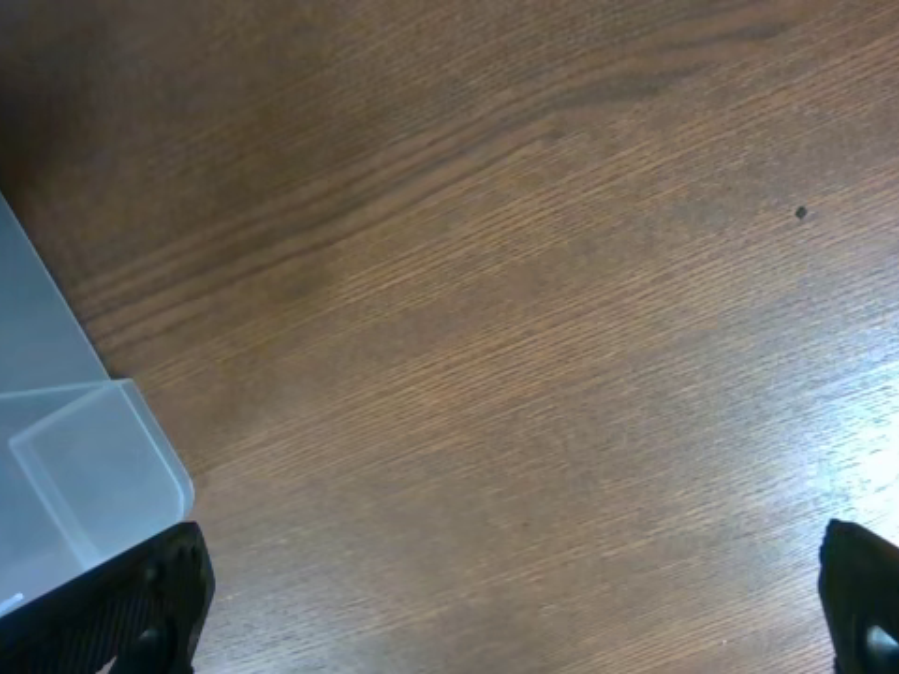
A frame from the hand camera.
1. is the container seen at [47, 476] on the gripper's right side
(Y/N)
N.
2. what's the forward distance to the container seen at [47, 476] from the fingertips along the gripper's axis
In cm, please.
About 17.2 centimeters.
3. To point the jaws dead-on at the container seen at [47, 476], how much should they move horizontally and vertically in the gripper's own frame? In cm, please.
Left by 22.9 centimeters, then down by 11.9 centimeters.
